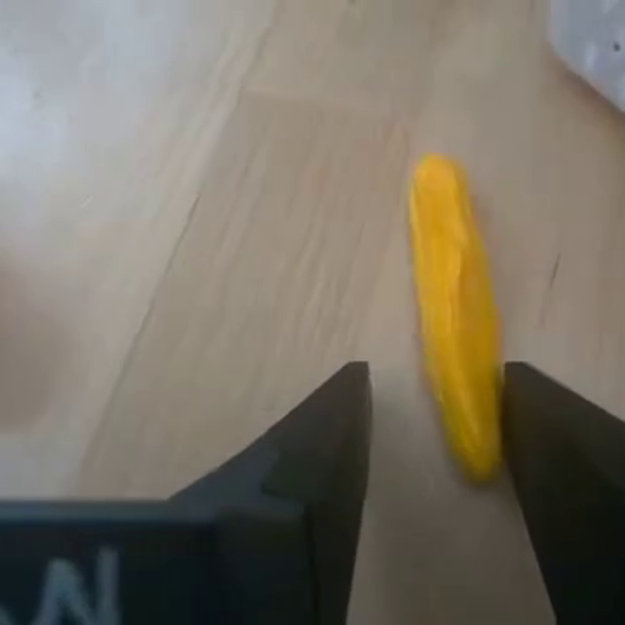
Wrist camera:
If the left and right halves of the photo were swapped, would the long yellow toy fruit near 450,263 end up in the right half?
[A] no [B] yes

A

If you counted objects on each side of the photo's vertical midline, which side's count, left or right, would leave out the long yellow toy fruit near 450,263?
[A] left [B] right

A

